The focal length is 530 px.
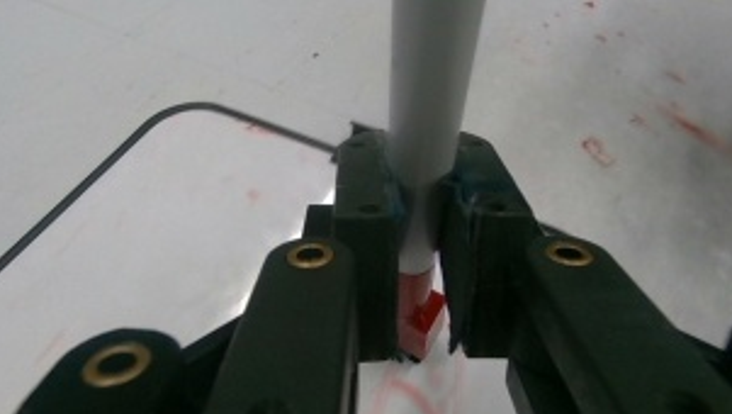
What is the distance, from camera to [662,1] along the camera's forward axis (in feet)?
0.859

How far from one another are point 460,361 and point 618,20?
197mm

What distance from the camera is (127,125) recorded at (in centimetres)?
19.2

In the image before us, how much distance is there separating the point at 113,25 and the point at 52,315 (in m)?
0.139

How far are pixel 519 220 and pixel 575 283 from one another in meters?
0.015

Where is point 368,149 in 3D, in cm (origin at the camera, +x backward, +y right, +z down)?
(-10.4, 0.1, -1.1)

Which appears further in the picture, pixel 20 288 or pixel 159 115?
pixel 159 115

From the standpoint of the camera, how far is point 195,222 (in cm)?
16.2

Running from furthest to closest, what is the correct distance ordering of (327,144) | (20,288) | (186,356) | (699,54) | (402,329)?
(699,54), (327,144), (20,288), (402,329), (186,356)

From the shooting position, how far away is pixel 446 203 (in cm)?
9.7

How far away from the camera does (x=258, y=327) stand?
6.2 cm

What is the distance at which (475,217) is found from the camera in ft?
0.268

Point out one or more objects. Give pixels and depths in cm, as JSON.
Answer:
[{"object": "red-tipped marker", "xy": [436, 66], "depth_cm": 7.5}]

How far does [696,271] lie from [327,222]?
13.2cm

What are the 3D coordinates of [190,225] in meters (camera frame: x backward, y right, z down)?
(-0.162, -0.053, 0.006)

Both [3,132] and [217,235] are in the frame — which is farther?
[3,132]

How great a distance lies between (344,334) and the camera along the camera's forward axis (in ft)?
0.200

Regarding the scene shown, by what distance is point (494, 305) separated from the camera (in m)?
0.084
